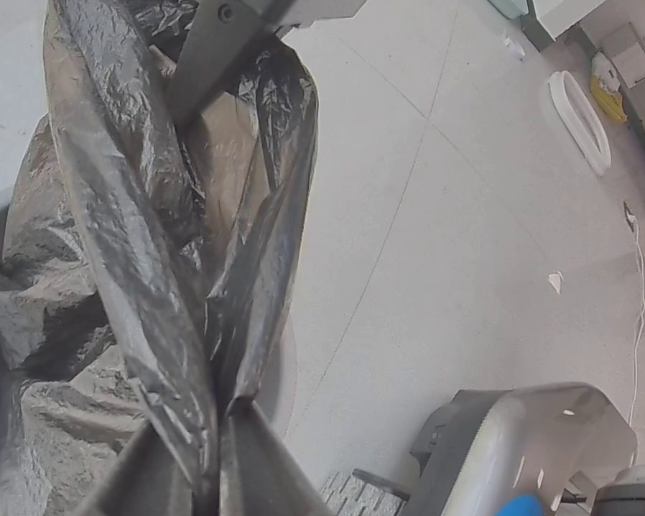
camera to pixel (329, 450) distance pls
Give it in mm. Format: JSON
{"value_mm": 531}
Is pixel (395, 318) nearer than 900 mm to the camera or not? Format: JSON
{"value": true}
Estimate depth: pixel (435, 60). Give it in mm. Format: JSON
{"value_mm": 943}
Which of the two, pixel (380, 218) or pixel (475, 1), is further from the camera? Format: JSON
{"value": "pixel (475, 1)"}
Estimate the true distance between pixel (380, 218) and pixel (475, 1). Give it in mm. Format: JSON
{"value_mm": 1251}
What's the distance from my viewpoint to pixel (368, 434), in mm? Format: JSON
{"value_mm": 575}
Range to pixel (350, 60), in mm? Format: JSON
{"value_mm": 734}
